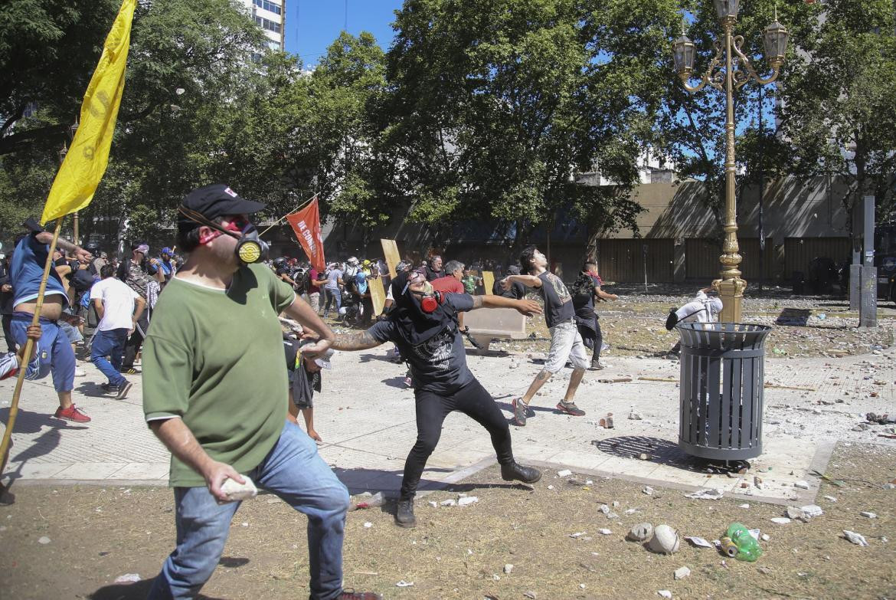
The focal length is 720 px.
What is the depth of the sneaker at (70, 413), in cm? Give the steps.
Edges: (54, 413), (90, 419)
True span across the view ≈ 36.4 cm
Span in the image = sqrt((90 - 54)^2 + (419 - 413)^2) = 36 px
Depth = focal length * true span / span in the image = 720 * 36.4 / 36 = 728.0 cm
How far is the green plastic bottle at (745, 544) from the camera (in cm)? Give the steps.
Edges: (735, 522), (752, 561)
True span across the view ≈ 24.2 cm
Span in the image = sqrt((752 - 735)^2 + (561 - 522)^2) = 43 px
Depth = focal length * true span / span in the image = 720 * 24.2 / 43 = 405.2 cm
